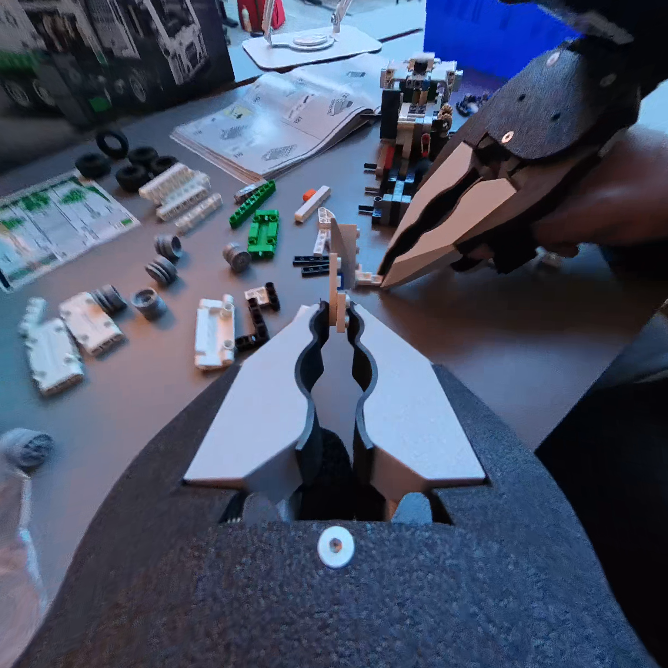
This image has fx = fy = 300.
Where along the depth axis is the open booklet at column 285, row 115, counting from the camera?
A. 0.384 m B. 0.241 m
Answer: A.
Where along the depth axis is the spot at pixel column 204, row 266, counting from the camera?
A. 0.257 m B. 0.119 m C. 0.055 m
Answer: A.
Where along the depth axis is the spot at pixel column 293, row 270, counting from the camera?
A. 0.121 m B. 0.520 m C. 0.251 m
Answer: C.
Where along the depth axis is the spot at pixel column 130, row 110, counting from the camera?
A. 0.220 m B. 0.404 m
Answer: B.
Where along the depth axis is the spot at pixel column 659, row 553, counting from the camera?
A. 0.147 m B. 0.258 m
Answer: A.
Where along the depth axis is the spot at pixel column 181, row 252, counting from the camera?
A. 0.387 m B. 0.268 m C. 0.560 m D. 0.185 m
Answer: B.
